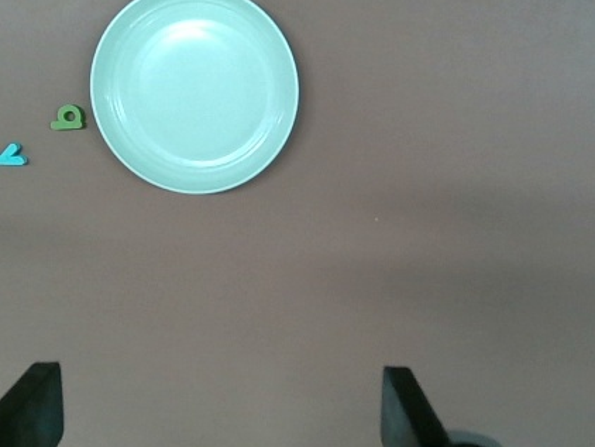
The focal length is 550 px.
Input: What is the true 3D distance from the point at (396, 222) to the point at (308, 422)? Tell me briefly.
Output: It comes to 256 millimetres.
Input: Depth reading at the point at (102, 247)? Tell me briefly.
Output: Roughly 577 millimetres from the viewpoint.
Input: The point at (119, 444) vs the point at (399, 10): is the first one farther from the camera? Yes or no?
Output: yes
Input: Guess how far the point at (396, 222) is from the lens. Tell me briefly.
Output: Somewhere near 577 millimetres.
